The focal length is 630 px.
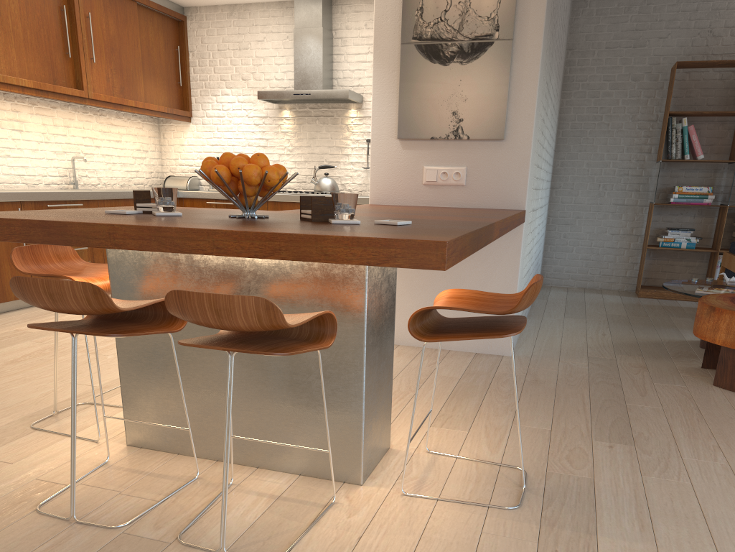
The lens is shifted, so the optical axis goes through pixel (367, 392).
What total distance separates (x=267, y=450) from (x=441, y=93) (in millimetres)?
2551

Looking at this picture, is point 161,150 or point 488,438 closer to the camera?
point 488,438

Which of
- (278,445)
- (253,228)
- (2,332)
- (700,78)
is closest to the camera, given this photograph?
(253,228)

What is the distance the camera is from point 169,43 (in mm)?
6720

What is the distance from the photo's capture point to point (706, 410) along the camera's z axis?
3.17 meters

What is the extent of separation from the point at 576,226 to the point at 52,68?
5247 millimetres

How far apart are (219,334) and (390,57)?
2.63 metres

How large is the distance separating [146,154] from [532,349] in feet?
17.3

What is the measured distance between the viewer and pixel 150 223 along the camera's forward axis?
185 centimetres

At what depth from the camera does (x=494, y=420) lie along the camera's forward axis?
2.96 metres

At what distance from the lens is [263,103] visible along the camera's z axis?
6.86 meters

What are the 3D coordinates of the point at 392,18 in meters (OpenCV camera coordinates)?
(0.15, -2.22, 3.71)

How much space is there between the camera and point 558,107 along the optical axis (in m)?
6.11

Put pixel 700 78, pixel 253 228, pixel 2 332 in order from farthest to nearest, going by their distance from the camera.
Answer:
pixel 700 78 > pixel 2 332 > pixel 253 228

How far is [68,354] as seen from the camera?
12.7 ft

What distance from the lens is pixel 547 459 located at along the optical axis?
2.55m

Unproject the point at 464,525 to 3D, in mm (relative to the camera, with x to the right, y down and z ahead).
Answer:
(315, 431, 2040)

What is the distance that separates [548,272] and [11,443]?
589cm

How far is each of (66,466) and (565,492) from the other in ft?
6.12

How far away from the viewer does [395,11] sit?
3694 mm

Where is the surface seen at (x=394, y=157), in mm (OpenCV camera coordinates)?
(170, -1479, 3943)

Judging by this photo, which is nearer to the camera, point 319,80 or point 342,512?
point 342,512

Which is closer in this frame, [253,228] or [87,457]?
[253,228]
